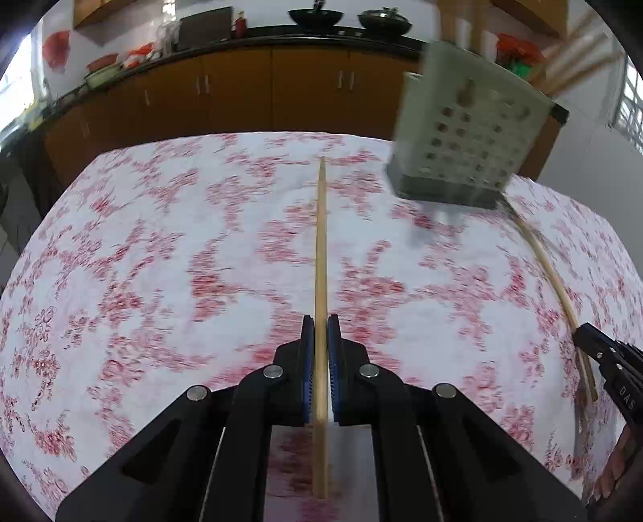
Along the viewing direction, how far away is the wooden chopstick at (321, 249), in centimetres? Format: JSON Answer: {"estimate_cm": 16.1}
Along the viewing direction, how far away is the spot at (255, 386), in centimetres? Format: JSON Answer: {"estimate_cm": 6.8}
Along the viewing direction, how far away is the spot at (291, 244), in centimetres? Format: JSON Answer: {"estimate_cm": 17.0}
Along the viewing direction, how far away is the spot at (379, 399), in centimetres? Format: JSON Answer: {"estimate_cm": 6.3}
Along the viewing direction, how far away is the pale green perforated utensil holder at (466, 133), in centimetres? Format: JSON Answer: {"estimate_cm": 15.8}
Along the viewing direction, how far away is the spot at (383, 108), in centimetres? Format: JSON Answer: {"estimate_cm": 112.1}
